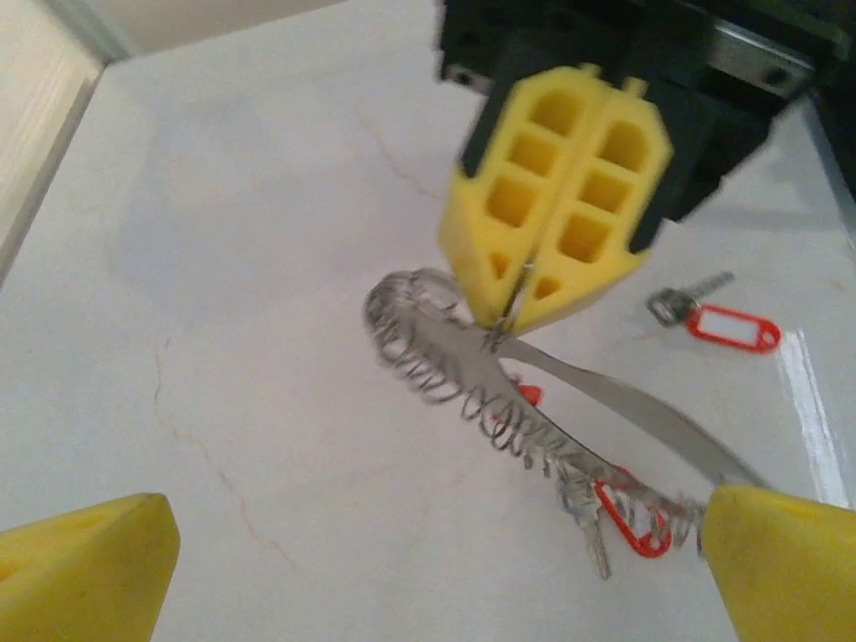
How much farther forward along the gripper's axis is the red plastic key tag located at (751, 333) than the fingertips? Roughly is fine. About 19cm.
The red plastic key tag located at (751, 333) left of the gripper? Nope.
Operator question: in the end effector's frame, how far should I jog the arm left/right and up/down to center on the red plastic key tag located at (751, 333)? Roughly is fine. 18cm to the right / 6cm down.
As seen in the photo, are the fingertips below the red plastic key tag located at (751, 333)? Yep.
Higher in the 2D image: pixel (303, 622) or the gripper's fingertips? The gripper's fingertips.
